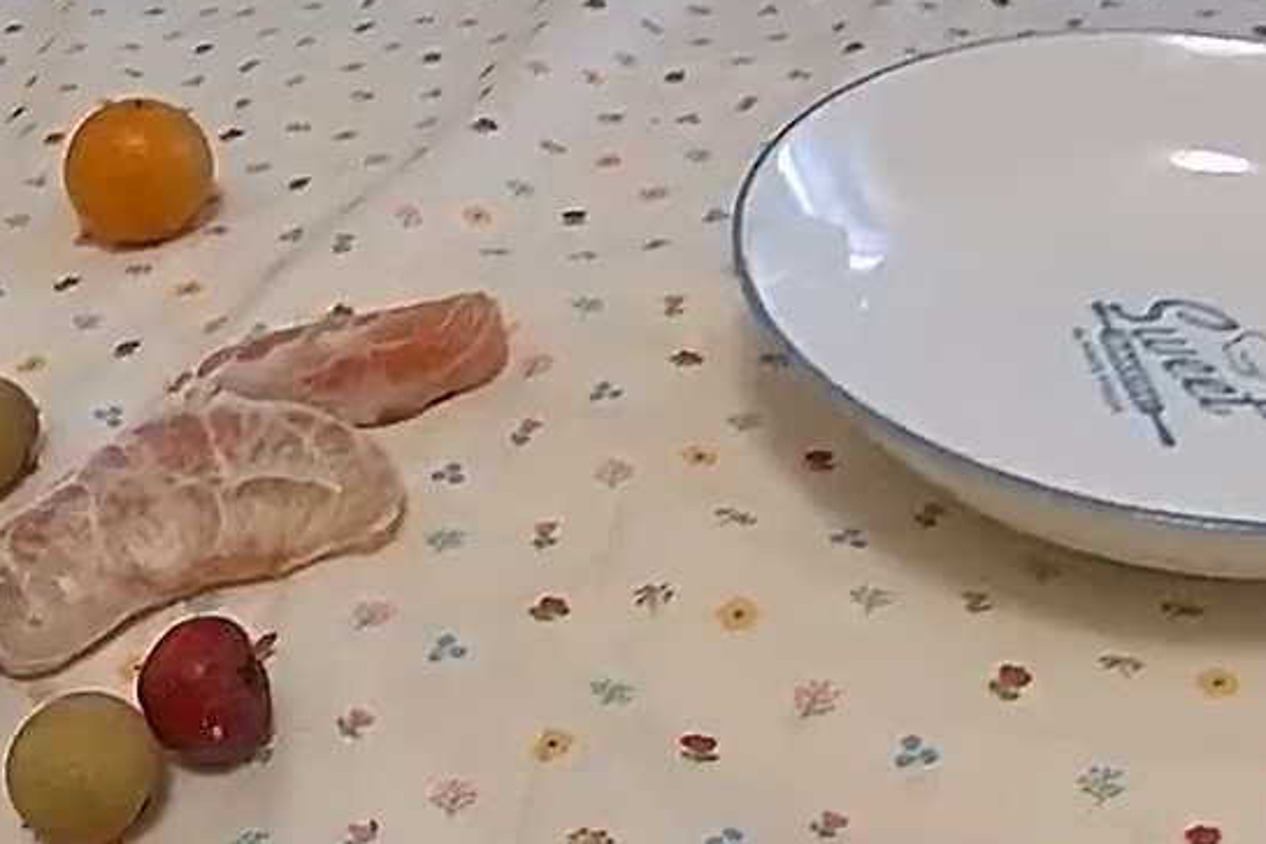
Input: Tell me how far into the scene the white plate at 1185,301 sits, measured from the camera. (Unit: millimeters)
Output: That's 372 millimeters.
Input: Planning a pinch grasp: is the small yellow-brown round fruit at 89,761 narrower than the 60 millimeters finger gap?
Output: yes
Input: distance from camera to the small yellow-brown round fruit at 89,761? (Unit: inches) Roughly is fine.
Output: Looks like 11 inches.
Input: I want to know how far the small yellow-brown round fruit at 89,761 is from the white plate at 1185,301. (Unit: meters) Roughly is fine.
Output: It's about 0.26 meters.
